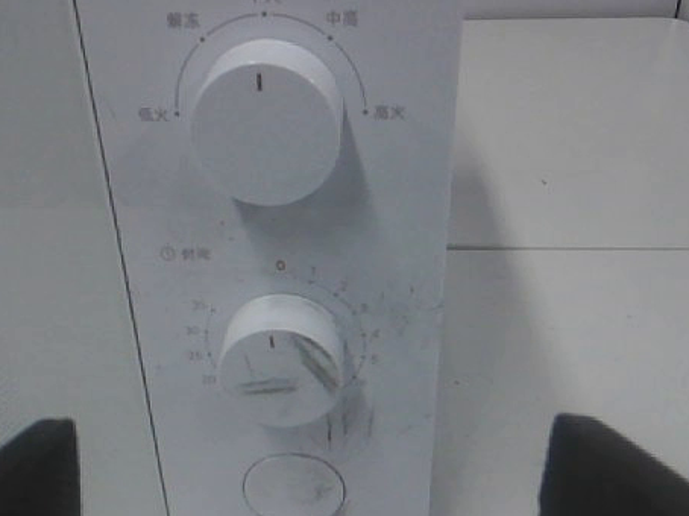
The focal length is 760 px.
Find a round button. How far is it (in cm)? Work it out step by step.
Location: (292, 490)
Edge pixels: (243, 490), (343, 490)
Apparent span = 343 − 243 = 100 px
True span ≈ 3.5 cm
Depth = focal length × true span ÷ apparent span = 760 × 3.5 ÷ 100 = 26.6 cm
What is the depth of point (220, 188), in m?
0.188
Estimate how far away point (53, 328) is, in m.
0.234
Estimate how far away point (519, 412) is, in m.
0.363
